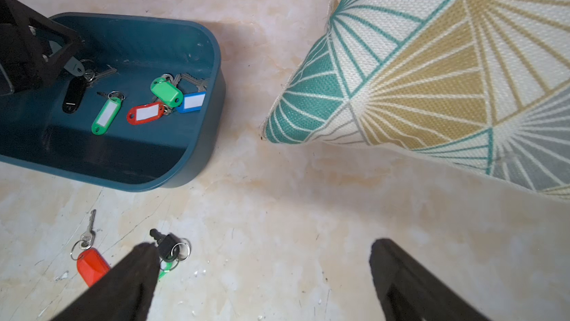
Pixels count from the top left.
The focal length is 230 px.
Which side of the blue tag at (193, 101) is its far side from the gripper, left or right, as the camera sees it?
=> Left
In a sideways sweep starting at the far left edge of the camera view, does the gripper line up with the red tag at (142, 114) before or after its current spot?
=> Before
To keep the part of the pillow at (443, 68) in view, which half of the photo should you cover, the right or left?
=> Left
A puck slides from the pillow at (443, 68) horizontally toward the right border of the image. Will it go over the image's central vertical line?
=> No
